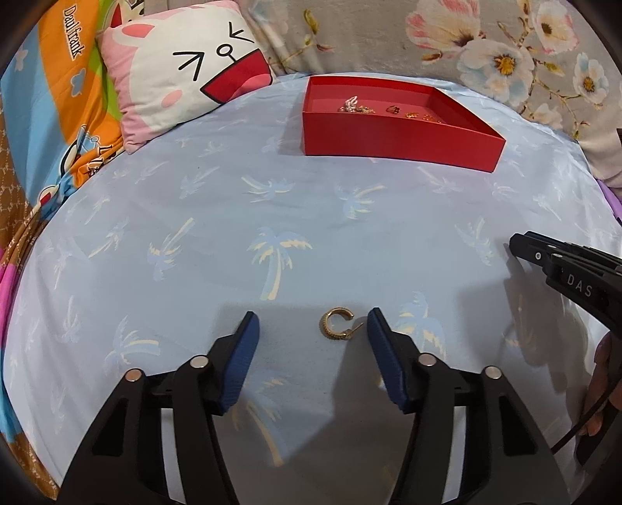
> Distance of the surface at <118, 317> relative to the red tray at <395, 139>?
I'd say 0.290 m.
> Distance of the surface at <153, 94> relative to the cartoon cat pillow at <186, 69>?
I'd say 0.074 m.
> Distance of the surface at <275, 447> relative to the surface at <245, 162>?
I'd say 0.245 m.
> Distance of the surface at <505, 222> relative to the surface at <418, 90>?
I'd say 0.330 m.
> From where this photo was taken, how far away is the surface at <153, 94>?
Around 0.282 m.
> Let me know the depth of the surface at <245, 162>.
Its depth is about 0.234 m.
